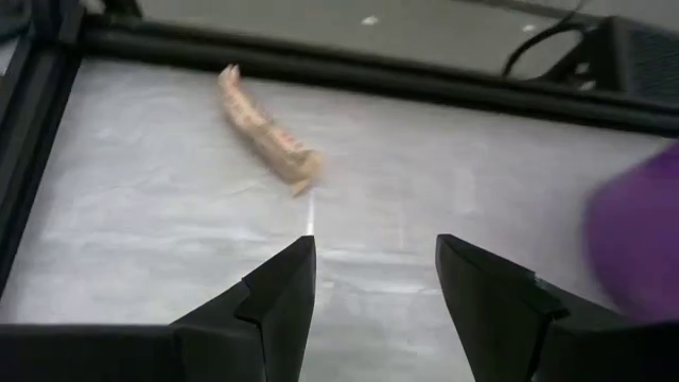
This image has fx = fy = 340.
The camera's distance to pixel <631, 247> comes out to 19.3 cm.
The camera is separated from pixel <342, 232> by 20.2 cm.
A straight line from pixel <315, 349> to pixel <365, 203> would be 8.7 cm long.
Along the camera's viewing axis, pixel <315, 349> is 18.1 cm out.
Relative to the camera, pixel <265, 252> sits at a depth of 19.2 cm.
